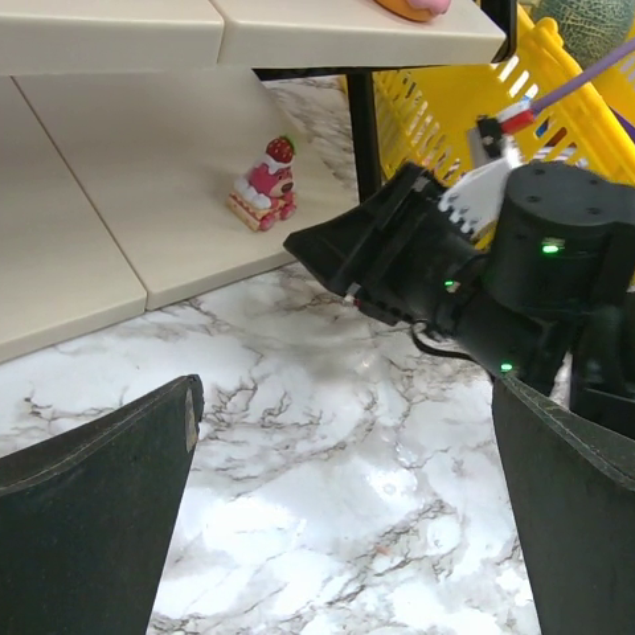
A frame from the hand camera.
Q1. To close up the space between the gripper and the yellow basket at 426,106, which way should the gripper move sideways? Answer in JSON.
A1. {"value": "right"}

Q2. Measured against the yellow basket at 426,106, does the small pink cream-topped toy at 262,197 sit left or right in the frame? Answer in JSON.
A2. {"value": "left"}

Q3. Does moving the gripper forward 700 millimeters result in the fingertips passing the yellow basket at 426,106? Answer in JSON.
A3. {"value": true}

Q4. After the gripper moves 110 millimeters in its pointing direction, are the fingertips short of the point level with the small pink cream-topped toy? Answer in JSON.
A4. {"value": true}

